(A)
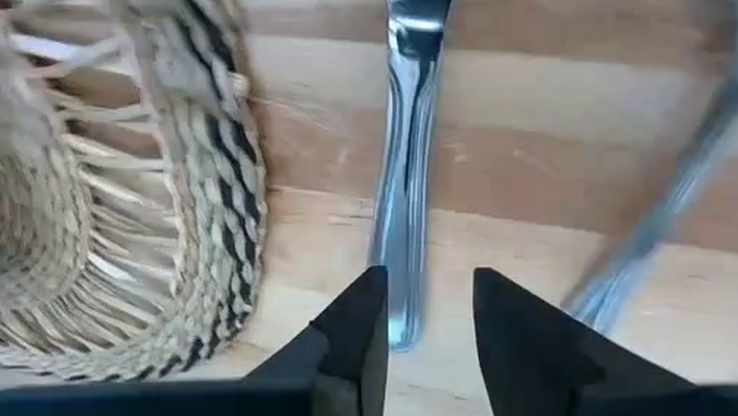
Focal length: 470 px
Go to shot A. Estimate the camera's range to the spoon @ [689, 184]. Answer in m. 0.099
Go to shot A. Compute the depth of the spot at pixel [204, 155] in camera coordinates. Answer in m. 0.134
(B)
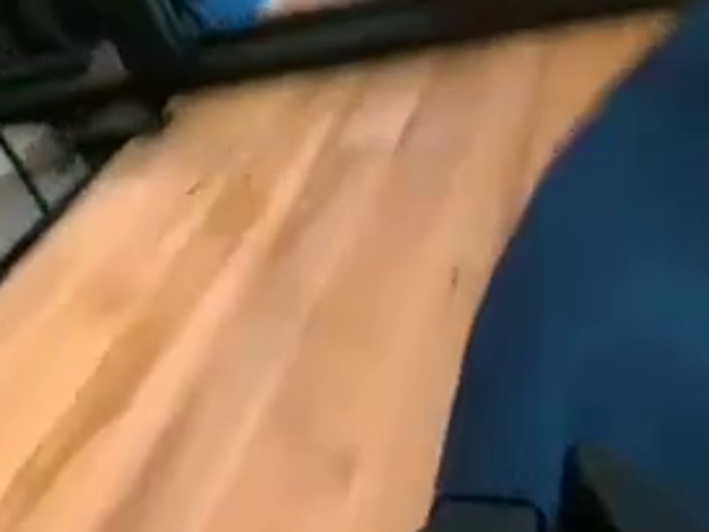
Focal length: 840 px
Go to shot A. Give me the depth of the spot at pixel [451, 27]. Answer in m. 0.095
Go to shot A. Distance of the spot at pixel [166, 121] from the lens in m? 0.128
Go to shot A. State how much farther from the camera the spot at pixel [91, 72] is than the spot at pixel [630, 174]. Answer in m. 0.024
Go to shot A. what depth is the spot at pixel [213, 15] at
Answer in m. 0.109
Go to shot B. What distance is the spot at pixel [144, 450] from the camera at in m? 0.299
